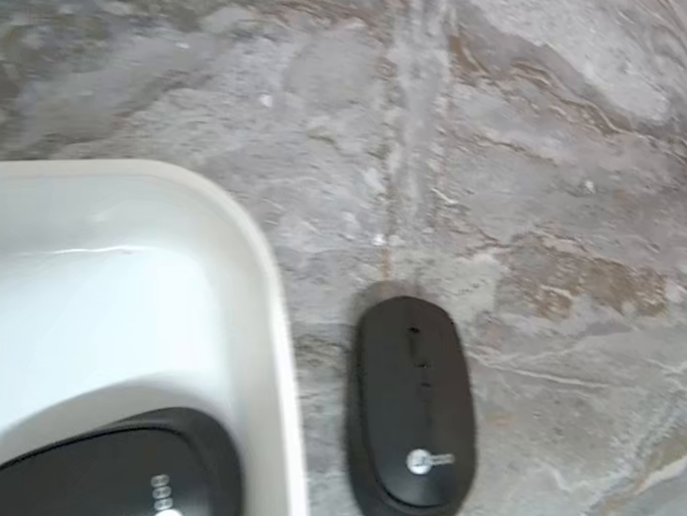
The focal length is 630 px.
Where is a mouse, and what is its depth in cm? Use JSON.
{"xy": [413, 456], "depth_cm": 27.3}
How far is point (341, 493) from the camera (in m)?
0.288
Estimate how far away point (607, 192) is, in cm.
38.1
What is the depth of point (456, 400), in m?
0.291
